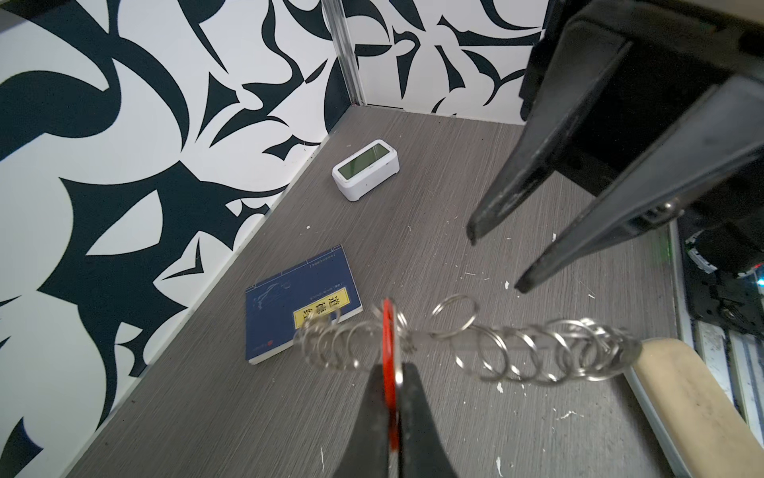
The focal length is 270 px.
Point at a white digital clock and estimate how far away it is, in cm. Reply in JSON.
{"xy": [370, 166], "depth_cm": 54.7}
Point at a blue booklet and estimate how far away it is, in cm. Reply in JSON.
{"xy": [316, 286], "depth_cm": 45.8}
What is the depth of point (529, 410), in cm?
32.9
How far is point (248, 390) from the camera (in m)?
0.40
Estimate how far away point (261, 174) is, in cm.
59.1
